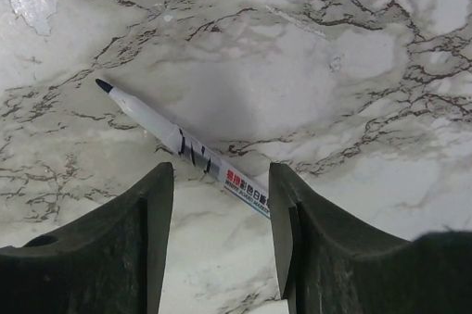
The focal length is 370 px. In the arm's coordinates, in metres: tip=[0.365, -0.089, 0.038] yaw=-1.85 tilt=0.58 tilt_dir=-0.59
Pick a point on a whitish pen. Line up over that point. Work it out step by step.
Whitish pen: pixel (169, 133)
Spot straight below the gripper: (215, 154)
Error right in the picture ~ -0.020 m
Error up in the picture ~ 0.011 m
Picture right, in the arm's axes = (cos(yaw), sin(yaw)) = (cos(-1.85), sin(-1.85)) = (-0.276, -0.961)
Picture up, in the arm's axes = (-sin(yaw), cos(yaw)) = (0.961, -0.276)
Move = error right * picture right + error up * picture up = -0.020 * (-0.276, -0.961) + 0.011 * (0.961, -0.276) = (0.016, 0.016) m
New position = tip + move = (0.365, -0.089) + (0.016, 0.016) = (0.381, -0.073) m
Distance to move = sqrt(0.016**2 + 0.016**2) = 0.023 m
Lined up before moving (within 0.02 m)? 0.023 >= 0.02, so no
